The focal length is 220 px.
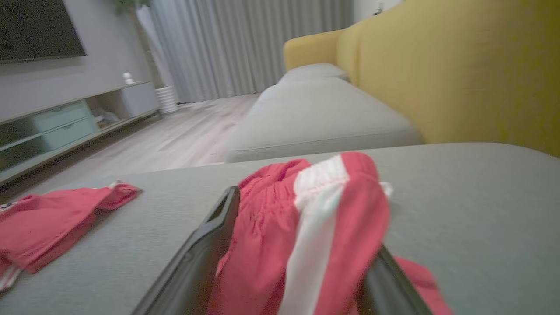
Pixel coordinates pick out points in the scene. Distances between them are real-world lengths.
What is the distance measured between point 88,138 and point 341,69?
232.4cm

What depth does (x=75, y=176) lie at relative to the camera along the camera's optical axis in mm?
1556

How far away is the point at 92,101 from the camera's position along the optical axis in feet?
7.370

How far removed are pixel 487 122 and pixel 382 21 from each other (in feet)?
2.502

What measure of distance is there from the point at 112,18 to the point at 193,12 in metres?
1.075

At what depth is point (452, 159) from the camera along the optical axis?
0.323 meters

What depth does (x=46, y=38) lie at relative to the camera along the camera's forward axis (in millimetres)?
1778

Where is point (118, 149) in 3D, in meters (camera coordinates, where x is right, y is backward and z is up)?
(-1.501, -1.966, 0.234)

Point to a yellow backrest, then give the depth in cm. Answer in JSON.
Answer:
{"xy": [437, 74], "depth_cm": 51.1}

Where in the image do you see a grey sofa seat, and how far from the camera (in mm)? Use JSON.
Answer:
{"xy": [463, 196], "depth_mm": 245}

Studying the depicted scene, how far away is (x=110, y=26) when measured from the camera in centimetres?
248.4

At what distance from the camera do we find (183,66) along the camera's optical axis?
3.488 m

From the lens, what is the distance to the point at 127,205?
33.8 cm

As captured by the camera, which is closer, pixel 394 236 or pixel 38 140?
pixel 394 236

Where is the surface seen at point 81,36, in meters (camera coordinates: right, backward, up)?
(-2.108, -2.163, 1.470)

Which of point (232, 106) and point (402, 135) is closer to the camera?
point (402, 135)

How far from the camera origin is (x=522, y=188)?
0.245 meters

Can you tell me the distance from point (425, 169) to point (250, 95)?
3.477m

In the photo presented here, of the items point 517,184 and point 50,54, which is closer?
point 517,184

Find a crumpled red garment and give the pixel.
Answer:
(267, 236)
